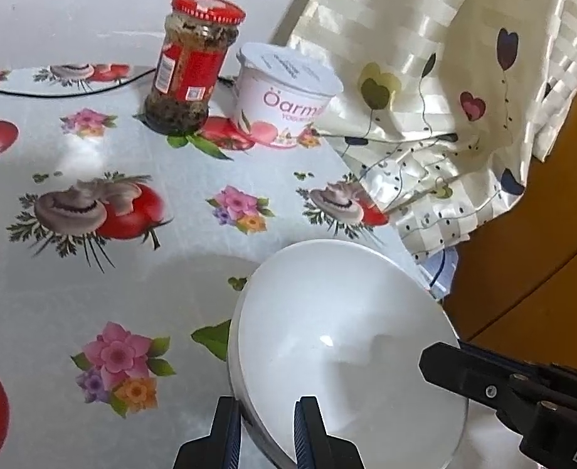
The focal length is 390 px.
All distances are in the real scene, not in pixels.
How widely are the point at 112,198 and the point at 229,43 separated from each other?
0.17 m

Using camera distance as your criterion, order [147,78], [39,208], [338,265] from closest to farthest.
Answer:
[338,265] → [39,208] → [147,78]

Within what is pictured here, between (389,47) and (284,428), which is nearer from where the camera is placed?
(284,428)

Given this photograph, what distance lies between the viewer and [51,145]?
0.963 feet

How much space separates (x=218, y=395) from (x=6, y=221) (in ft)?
0.64

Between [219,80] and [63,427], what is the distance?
461 mm

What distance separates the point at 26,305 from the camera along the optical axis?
0.19m

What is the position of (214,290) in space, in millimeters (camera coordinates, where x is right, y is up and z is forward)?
(-50, -37, 256)

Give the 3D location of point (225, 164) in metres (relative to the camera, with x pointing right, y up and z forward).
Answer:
(-0.059, 0.068, 0.363)

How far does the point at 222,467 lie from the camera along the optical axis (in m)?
0.08

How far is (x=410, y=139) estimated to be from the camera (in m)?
0.57

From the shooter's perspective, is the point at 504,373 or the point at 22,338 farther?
the point at 22,338

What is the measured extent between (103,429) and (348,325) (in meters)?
0.14

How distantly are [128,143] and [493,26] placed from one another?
530 millimetres

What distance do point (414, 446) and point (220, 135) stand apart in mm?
343

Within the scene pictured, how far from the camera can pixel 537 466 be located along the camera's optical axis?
0.620 ft

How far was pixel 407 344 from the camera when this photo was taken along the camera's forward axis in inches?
7.00

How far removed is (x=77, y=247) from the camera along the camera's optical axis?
0.23 meters

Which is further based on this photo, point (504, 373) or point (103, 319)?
point (103, 319)

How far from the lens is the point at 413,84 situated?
1.730 ft

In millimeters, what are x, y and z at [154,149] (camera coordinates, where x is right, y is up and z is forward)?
(-122, 83, 340)

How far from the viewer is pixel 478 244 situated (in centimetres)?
95.2

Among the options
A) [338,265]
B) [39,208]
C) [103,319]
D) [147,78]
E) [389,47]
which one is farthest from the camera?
[389,47]
